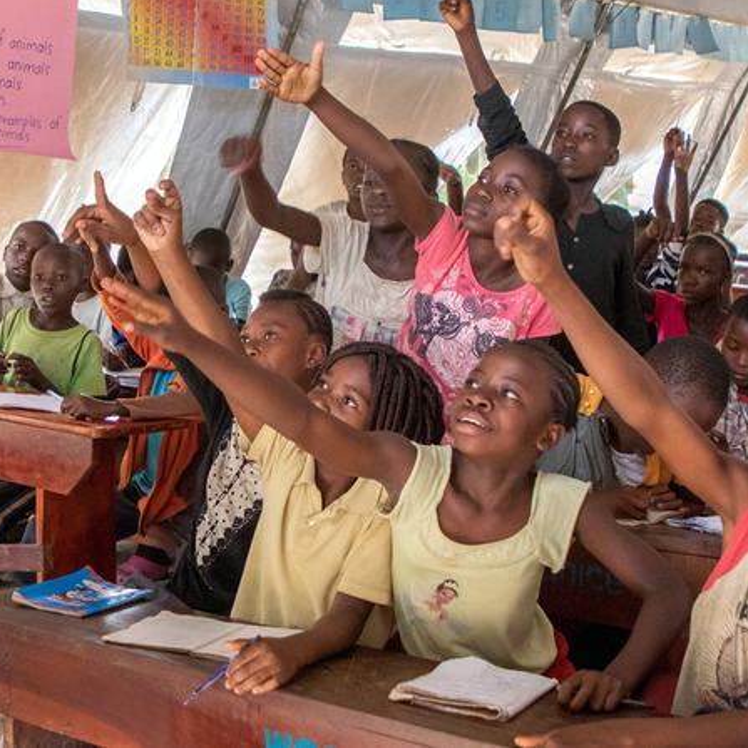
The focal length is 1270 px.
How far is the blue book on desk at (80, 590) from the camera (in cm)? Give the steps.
Opposite edges: (11, 599), (150, 591)
Actual span ~ 25.5 cm
Span in the image = sqrt((150 - 11)**2 + (599 - 591)**2) = 139 px
Depth = focal length * actual span / span in the image = 1270 * 25.5 / 139 = 233.0 cm
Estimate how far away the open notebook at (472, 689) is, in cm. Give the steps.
Opposite edges: (388, 697), (556, 680)
Actual span ~ 23.9 cm
Span in the image = sqrt((556 - 388)**2 + (697 - 680)**2) = 169 px
Depth = focal length * actual span / span in the image = 1270 * 23.9 / 169 = 179.6 cm
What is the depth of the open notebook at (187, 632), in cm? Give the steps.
Opposite edges: (102, 639), (296, 631)
Actual span ~ 31.6 cm
Span in the image = sqrt((296 - 102)**2 + (639 - 631)**2) = 194 px
Depth = focal length * actual span / span in the image = 1270 * 31.6 / 194 = 206.9 cm
